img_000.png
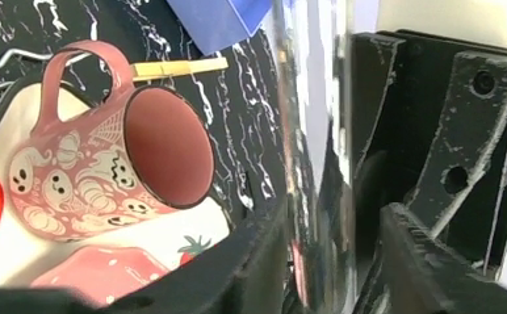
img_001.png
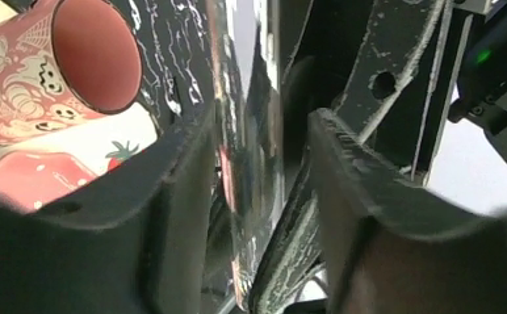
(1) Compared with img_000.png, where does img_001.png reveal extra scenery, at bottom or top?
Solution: bottom
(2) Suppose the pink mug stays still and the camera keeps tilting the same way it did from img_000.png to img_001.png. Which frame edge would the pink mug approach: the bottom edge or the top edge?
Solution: the top edge
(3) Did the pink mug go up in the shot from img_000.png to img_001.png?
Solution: yes
